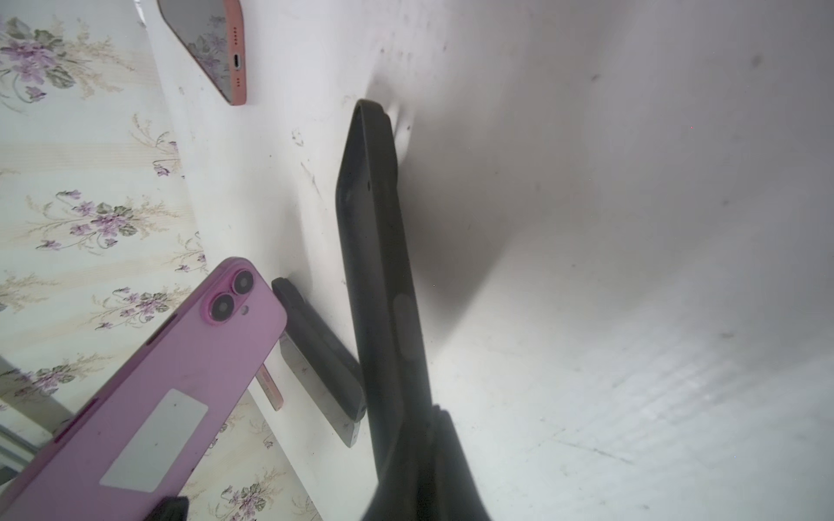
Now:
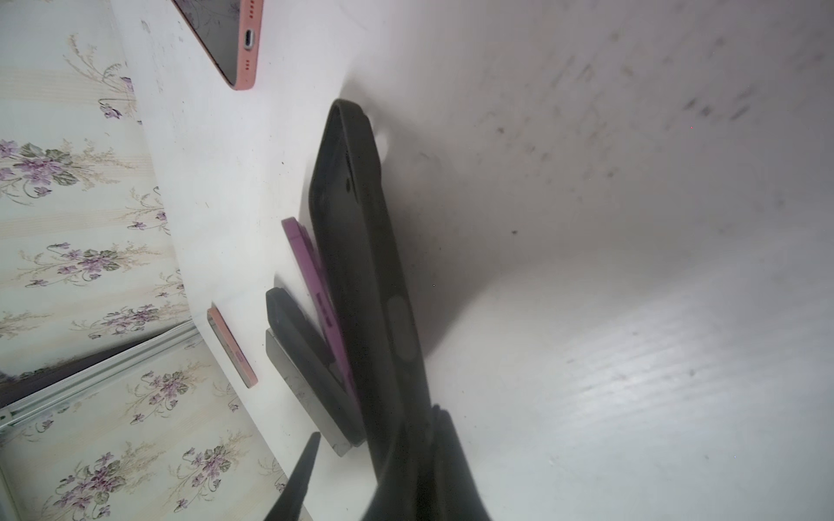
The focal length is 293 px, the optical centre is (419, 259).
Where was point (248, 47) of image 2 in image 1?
[237, 68]
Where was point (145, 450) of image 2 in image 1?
[188, 488]
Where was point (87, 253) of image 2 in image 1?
[143, 296]
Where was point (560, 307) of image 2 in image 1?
[452, 180]
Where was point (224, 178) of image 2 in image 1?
[237, 193]
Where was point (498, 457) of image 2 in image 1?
[455, 369]
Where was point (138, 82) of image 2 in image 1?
[180, 142]
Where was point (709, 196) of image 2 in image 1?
[500, 33]
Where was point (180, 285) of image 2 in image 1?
hidden
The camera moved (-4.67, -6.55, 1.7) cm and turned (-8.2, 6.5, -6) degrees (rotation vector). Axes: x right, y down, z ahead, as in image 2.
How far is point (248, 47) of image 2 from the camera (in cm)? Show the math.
In image 1: (237, 68)
Lens distortion: small, but non-square pixels can throw off triangulation
Depth ≈ 16.4 cm
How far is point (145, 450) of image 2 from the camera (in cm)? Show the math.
In image 1: (188, 488)
Lens distortion: small, but non-square pixels can throw off triangulation
Depth ≈ 69.0 cm
